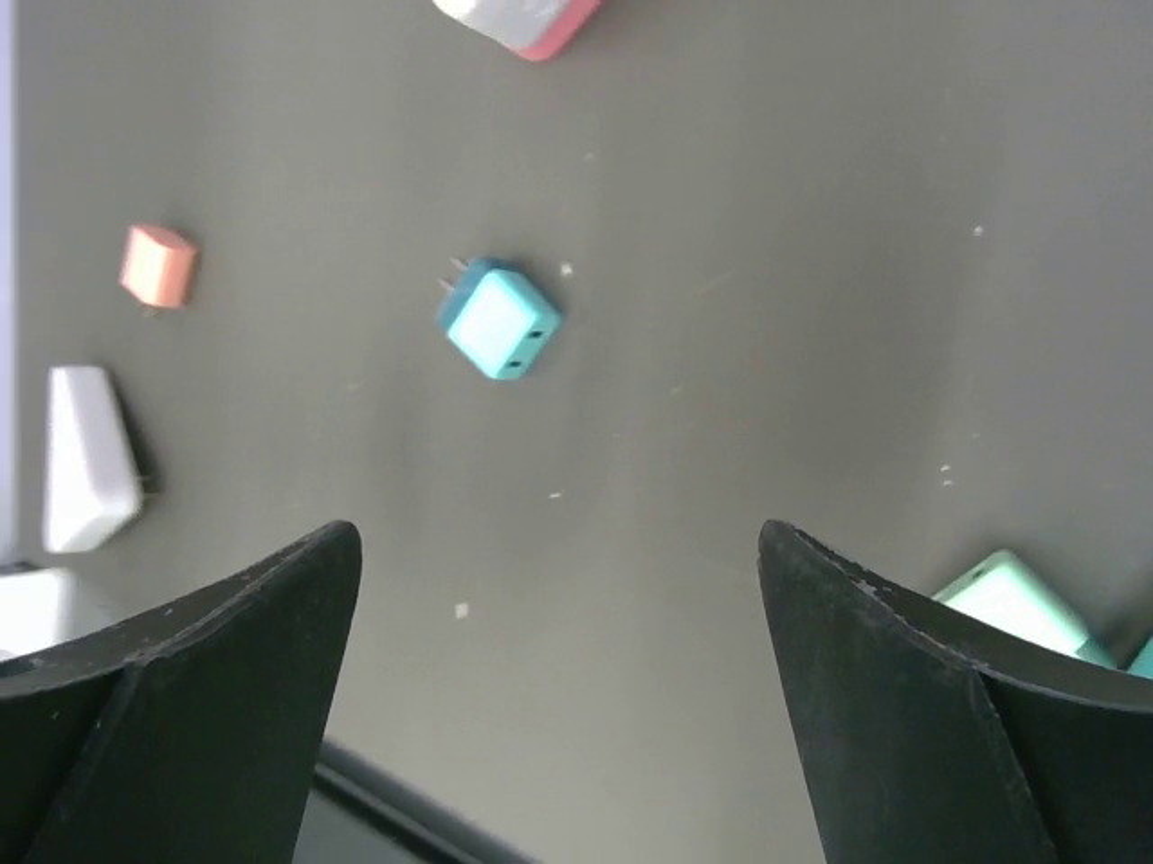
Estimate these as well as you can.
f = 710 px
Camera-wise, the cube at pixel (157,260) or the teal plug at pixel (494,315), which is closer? The teal plug
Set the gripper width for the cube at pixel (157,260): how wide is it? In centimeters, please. Approximately 4.6 cm
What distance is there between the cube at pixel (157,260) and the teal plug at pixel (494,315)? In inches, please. Approximately 11.2 in
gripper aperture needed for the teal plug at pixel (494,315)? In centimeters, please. Approximately 5.1 cm
